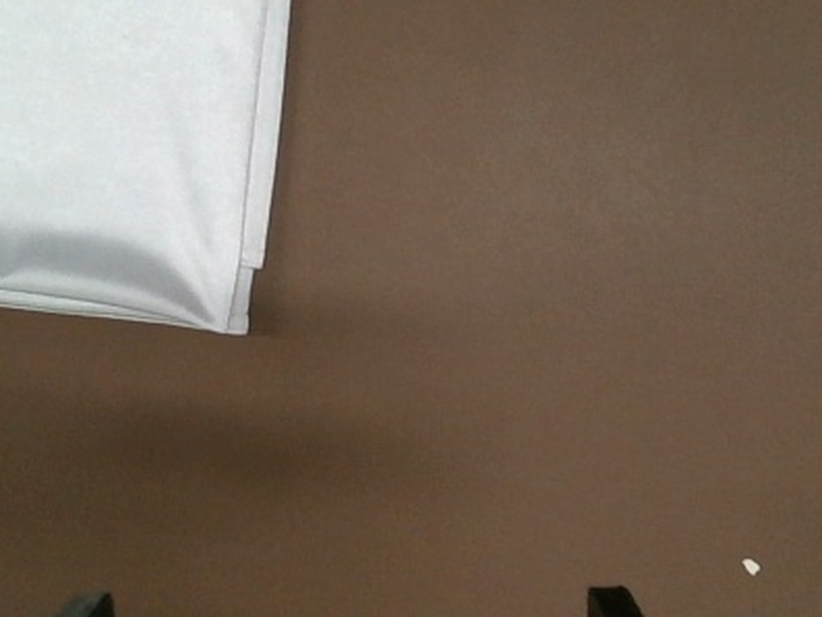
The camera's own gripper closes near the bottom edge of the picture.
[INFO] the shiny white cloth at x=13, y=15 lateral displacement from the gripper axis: left by 8.1 in
